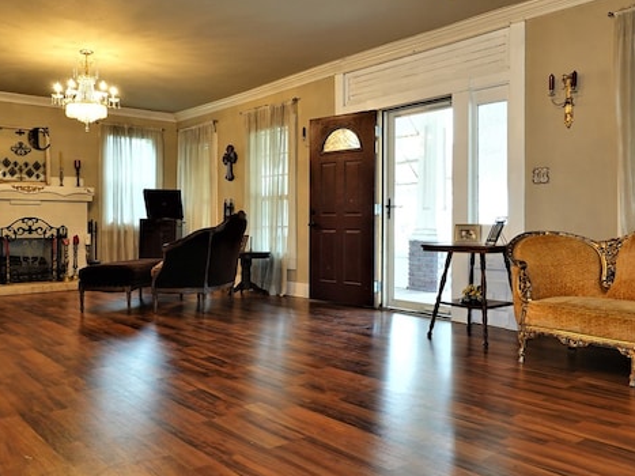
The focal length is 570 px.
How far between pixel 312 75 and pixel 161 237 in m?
3.42

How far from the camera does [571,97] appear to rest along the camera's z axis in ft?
14.6

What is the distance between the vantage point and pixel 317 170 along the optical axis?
670 centimetres

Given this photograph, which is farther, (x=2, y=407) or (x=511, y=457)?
(x=2, y=407)

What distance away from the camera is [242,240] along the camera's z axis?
6826 mm

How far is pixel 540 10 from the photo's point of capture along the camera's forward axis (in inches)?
182

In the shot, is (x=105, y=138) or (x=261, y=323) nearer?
(x=261, y=323)

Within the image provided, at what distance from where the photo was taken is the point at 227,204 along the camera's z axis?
331 inches

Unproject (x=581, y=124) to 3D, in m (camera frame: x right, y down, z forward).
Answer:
(2.06, -0.89, 4.39)

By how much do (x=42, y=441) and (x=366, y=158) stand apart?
4502mm

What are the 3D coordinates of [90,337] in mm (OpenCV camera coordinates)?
(-1796, 790, 4504)

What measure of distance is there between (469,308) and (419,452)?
2348 mm

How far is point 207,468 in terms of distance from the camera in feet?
6.75

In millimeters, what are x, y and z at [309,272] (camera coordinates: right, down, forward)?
(-98, 423, 6916)

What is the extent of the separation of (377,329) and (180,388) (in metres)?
2.18

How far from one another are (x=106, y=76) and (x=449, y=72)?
4.26 meters

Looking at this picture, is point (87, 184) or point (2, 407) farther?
point (87, 184)

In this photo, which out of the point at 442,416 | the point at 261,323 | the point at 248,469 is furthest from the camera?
the point at 261,323

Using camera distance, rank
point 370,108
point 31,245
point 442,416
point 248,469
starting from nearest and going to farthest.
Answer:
point 248,469
point 442,416
point 370,108
point 31,245

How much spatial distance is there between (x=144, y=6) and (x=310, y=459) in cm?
407

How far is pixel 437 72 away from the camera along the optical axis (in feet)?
17.9

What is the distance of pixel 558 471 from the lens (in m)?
2.01

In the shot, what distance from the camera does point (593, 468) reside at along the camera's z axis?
6.66 feet
